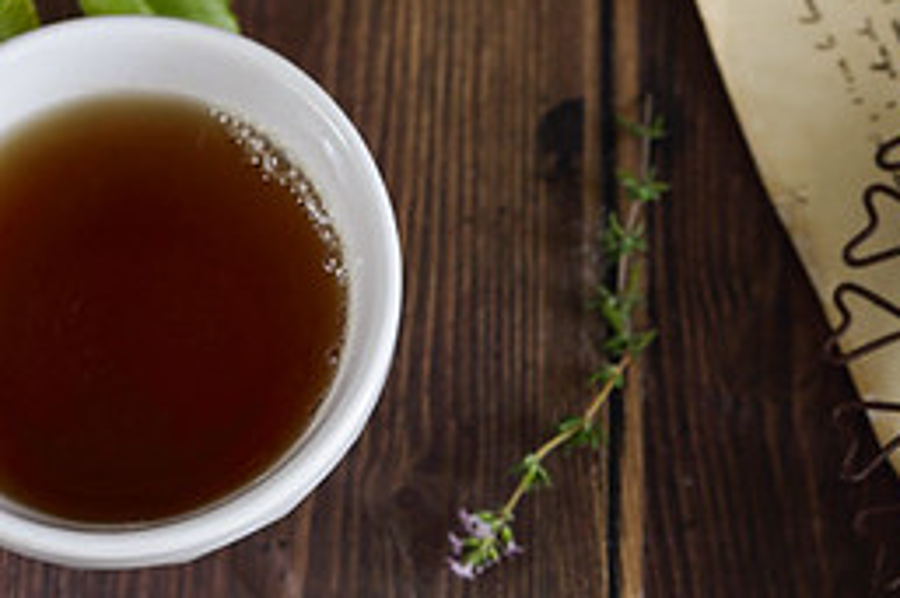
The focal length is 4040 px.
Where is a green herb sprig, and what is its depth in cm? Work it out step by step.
Position in the image: (611, 368)
Endpoints: (474, 578), (660, 120)
Span in pixels = √((660 − 474)² + (578 − 120)²) = 494 px
True span ≈ 9.4 cm
Distance from the camera = focal length × true span / span in pixels = 4040 × 9.4 / 494 = 76.9 cm
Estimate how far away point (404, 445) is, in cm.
77.3
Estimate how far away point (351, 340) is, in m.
0.717
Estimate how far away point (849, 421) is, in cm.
77.4
